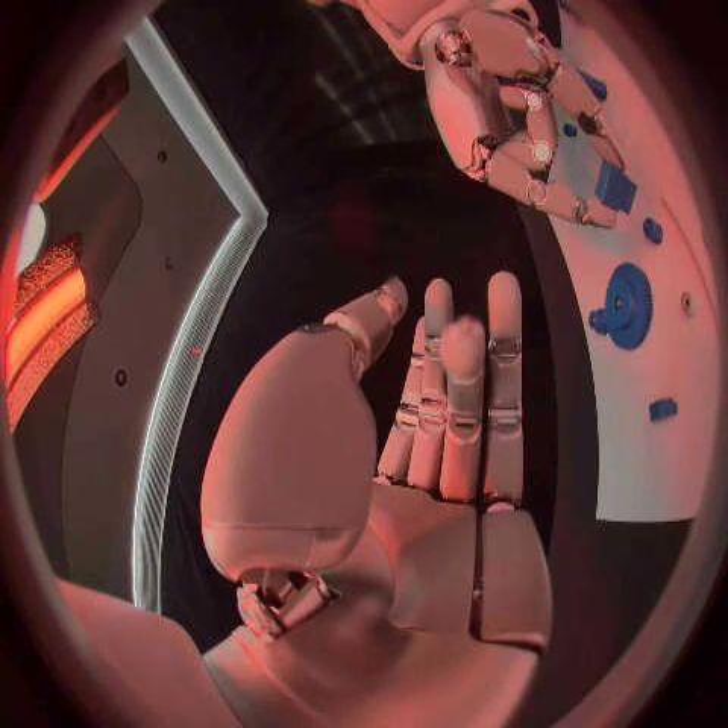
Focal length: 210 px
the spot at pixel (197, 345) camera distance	1.085 metres
